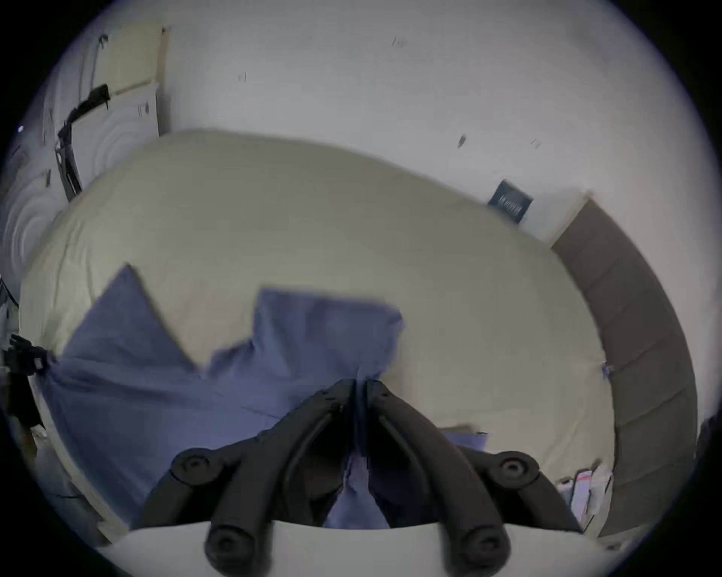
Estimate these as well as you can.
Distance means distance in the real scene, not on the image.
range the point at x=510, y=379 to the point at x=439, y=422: 0.157 metres
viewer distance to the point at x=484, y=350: 0.290 metres
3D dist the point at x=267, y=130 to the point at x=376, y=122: 0.488 metres
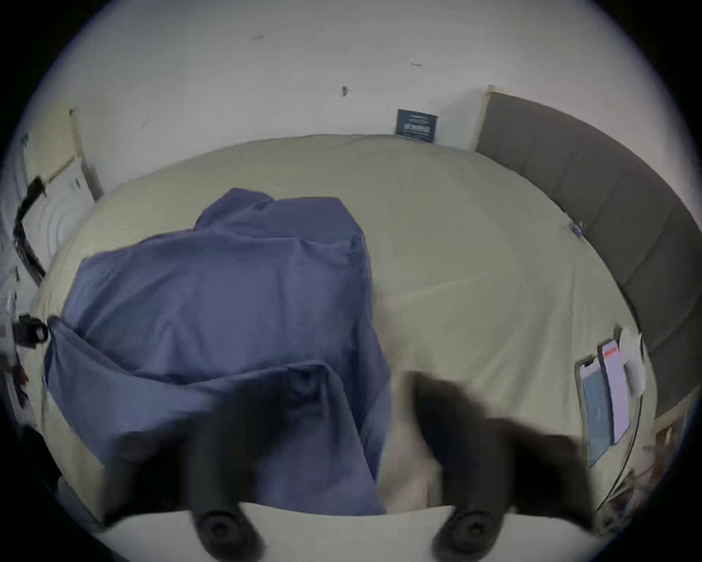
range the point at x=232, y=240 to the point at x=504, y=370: 0.343 metres
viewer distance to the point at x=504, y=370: 0.139 metres
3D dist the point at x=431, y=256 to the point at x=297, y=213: 0.192 metres
